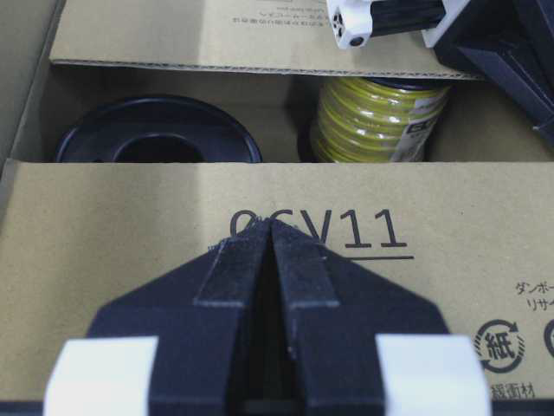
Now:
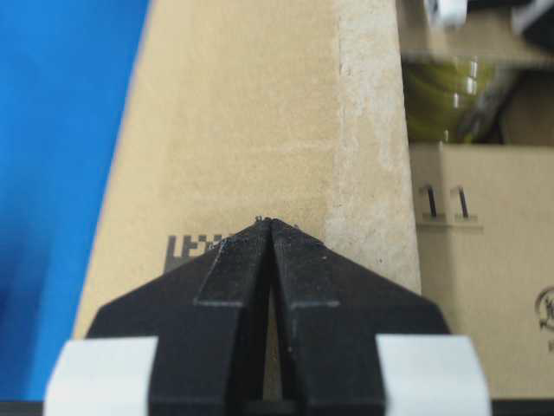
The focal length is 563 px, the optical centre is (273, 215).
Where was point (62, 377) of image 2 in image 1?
on the gripper
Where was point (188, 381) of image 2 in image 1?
on the gripper
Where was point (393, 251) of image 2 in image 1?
hidden
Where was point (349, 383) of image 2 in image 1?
on the gripper
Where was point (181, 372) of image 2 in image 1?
on the gripper
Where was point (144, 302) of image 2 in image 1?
on the gripper
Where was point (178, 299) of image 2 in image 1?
on the gripper
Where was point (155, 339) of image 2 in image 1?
on the gripper
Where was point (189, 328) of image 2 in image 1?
on the gripper
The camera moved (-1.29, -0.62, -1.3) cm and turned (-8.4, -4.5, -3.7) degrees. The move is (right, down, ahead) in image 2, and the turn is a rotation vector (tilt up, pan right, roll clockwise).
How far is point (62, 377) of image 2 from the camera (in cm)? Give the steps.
In image 1: it moves with the camera, so can't triangulate
Estimated depth ≈ 7.8 cm
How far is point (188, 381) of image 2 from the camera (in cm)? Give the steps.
In image 1: it moves with the camera, so can't triangulate
Estimated depth ≈ 7.9 cm
